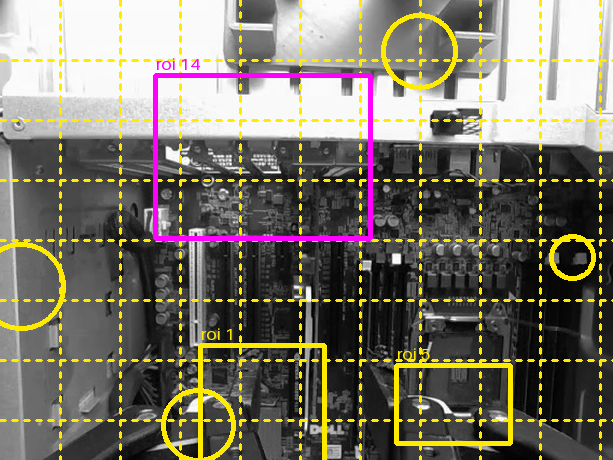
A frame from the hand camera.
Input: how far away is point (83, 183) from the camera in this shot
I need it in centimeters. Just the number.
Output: 21.9
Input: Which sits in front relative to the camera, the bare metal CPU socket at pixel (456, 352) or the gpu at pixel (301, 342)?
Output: gpu
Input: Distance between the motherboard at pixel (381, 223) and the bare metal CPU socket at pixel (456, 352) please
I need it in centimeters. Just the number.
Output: 11.5
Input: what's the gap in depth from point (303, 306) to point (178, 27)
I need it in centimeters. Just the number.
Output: 7.6
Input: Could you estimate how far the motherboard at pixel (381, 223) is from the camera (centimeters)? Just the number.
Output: 30.7
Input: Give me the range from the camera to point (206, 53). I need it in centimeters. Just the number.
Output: 32.3
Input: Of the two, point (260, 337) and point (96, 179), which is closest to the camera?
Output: point (96, 179)
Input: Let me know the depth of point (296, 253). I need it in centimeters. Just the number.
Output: 31.4
